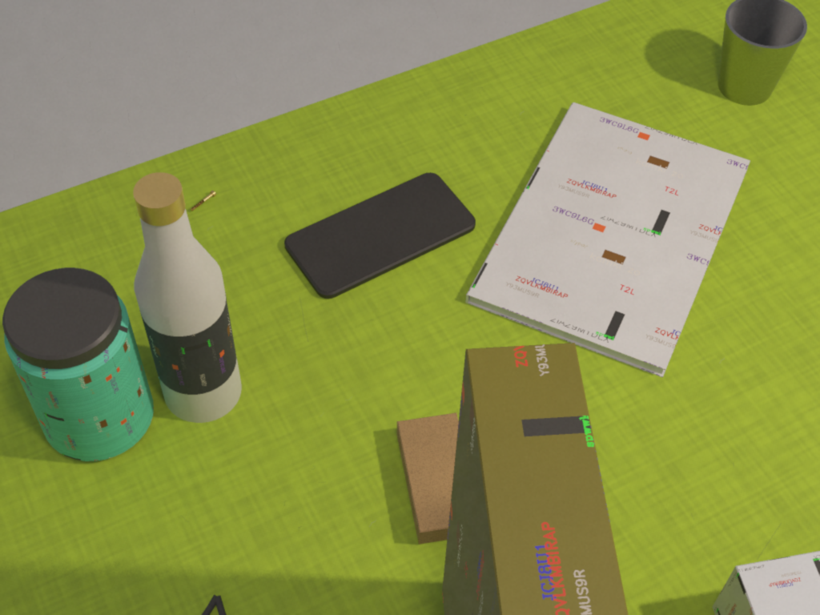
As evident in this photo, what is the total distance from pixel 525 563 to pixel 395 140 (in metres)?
0.629

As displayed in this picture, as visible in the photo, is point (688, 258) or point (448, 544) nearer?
point (448, 544)

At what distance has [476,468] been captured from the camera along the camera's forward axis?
57.4cm

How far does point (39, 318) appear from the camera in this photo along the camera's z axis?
2.627 ft

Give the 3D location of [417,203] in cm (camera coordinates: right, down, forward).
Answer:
(0.7, -9.0, 103.8)

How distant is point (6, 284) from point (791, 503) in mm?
644

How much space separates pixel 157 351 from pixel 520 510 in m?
0.386

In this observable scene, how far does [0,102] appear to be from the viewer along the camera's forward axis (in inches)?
90.60

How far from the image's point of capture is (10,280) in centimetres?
99.1

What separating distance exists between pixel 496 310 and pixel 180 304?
0.287 metres

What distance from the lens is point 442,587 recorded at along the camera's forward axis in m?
0.831

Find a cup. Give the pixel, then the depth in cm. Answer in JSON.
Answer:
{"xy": [753, 62], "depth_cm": 107.7}

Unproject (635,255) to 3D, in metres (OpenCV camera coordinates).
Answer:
(0.189, -0.044, 1.004)

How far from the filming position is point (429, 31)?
8.015ft

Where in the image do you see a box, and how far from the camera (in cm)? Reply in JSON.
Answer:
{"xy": [429, 471], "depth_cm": 86.9}

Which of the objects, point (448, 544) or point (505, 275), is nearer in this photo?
point (448, 544)

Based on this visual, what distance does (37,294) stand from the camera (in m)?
0.813

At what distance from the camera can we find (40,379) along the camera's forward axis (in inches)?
31.44

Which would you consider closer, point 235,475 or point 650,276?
point 235,475
